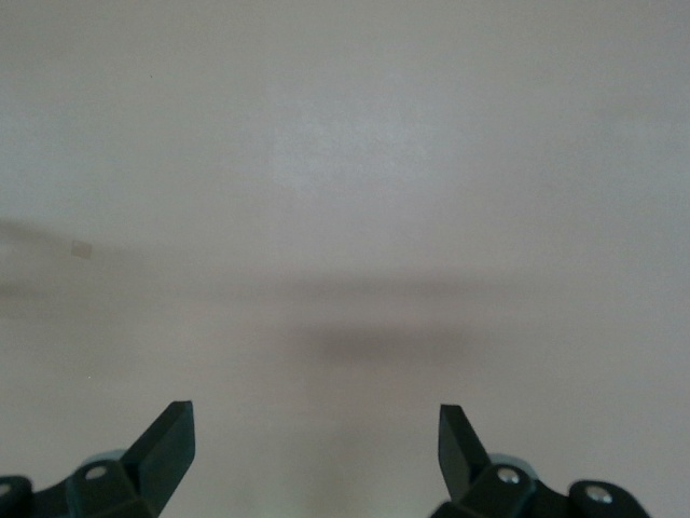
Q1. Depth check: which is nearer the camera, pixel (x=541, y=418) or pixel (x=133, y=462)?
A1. Pixel (x=133, y=462).

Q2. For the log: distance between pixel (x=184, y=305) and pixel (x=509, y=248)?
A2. About 46.3 centimeters.

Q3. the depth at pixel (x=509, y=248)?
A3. About 56.7 centimeters.

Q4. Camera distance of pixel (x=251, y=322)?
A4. About 59.8 centimeters.

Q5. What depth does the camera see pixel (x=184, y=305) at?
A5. About 60.0 centimeters.

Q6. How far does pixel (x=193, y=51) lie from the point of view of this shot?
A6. About 55.1 centimeters.

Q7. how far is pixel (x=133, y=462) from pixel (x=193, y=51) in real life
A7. About 57.0 centimeters.

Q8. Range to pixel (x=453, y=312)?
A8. About 58.3 centimeters.

